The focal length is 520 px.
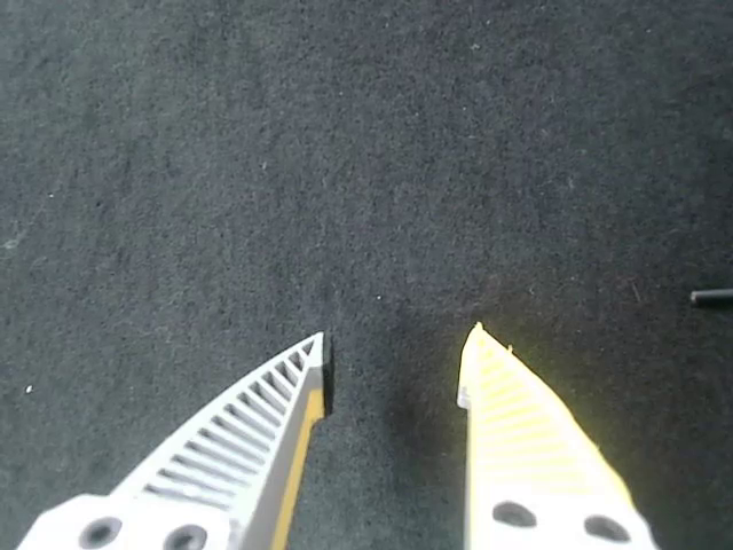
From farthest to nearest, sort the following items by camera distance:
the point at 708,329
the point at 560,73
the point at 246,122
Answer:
the point at 246,122, the point at 560,73, the point at 708,329

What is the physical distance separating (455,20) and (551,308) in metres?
0.092

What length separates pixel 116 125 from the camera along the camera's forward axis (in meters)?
0.181

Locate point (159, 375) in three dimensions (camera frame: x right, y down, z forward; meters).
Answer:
(-0.060, 0.032, 0.160)

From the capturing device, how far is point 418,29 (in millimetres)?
162

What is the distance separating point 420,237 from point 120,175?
0.104 meters

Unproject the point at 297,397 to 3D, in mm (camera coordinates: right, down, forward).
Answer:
(-11, 25, 101)

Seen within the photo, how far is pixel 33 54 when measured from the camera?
0.196 m

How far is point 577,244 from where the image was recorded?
13.9 centimetres

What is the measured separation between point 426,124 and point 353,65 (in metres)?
0.032

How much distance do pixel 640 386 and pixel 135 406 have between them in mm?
141

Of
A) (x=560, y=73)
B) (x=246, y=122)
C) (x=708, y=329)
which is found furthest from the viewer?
(x=246, y=122)

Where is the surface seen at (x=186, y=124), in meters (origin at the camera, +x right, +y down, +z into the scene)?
(-0.056, -0.049, 0.175)

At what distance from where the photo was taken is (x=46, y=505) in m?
0.160

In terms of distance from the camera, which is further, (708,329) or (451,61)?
(451,61)

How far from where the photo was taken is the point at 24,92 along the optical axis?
19.4 cm

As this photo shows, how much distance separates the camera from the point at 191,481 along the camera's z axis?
0.264ft

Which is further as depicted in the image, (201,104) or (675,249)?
(201,104)

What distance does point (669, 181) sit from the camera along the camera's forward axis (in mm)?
137

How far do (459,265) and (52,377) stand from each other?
0.133 m

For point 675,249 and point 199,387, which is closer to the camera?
point 675,249

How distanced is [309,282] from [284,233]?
1.8cm

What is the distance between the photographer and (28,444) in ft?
0.543
